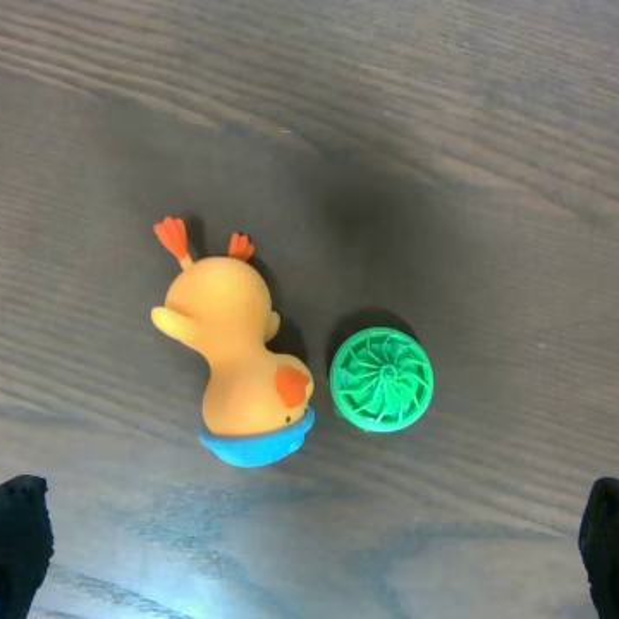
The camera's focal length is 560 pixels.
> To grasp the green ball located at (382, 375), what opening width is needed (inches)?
roughly 2.0 in
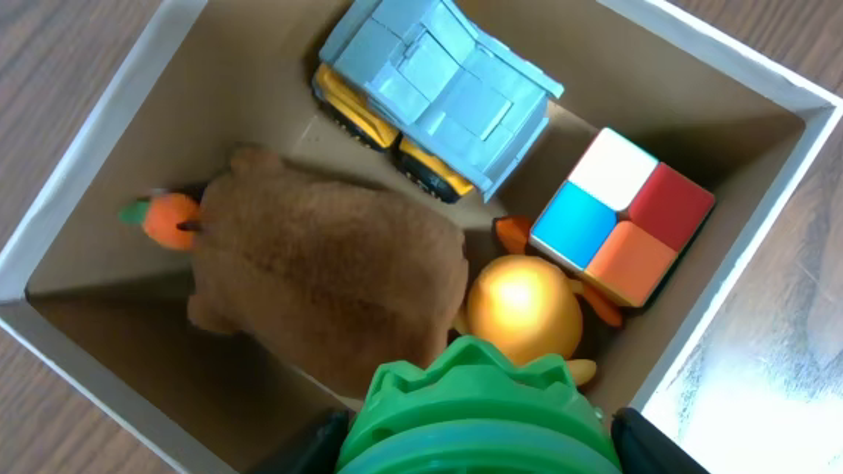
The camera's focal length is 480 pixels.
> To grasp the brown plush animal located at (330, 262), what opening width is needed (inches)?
roughly 2.5 in
